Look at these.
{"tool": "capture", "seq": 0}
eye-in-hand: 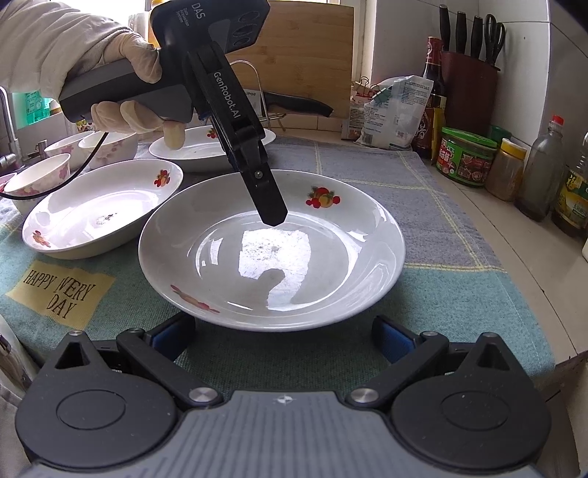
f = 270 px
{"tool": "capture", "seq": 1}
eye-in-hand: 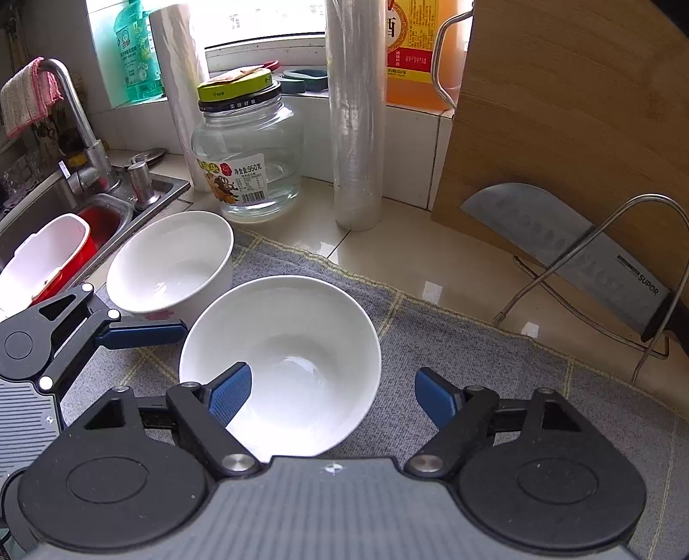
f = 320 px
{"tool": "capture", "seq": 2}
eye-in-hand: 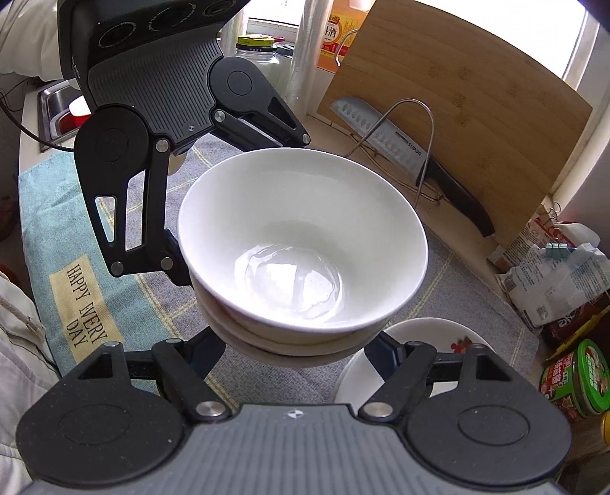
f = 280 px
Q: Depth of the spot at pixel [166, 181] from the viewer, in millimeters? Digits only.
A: 137
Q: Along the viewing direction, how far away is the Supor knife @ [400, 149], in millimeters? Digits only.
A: 345
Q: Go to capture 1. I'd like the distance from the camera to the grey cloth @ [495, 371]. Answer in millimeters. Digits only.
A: 201
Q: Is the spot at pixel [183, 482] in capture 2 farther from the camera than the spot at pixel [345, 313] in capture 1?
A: no
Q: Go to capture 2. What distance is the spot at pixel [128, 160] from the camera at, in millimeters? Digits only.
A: 122
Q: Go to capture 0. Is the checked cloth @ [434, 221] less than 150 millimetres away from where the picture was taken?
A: no
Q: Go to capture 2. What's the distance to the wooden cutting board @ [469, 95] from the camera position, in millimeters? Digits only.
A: 270
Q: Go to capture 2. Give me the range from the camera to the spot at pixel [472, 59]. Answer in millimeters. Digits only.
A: 248
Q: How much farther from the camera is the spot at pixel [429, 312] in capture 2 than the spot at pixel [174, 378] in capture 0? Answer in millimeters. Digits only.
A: 206
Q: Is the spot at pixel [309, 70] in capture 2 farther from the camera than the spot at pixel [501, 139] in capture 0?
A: yes
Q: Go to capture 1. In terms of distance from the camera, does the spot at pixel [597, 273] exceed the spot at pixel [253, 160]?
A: no
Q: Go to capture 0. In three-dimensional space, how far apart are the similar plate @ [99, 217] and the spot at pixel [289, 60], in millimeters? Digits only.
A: 403
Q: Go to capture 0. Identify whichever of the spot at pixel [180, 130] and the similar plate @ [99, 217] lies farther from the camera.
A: similar plate @ [99, 217]
